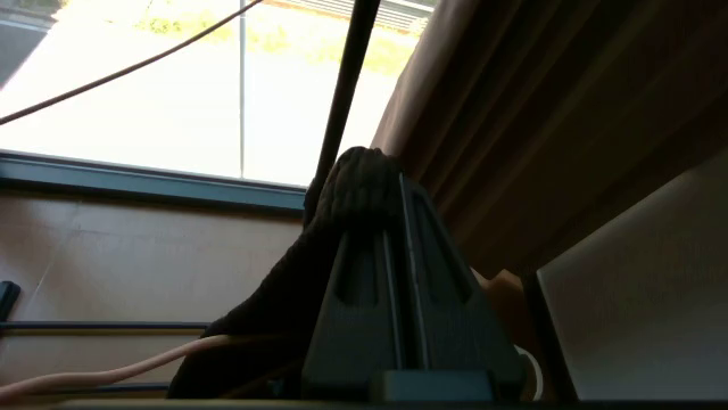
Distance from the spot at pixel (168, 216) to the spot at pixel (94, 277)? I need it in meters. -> 0.278 meters
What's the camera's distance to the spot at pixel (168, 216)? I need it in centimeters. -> 123.9 centimeters
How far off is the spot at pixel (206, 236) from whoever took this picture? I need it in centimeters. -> 123.4 centimeters
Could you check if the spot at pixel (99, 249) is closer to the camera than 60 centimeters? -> no
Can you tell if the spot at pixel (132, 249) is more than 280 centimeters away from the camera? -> no
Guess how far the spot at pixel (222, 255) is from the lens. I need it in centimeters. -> 121.0 centimeters
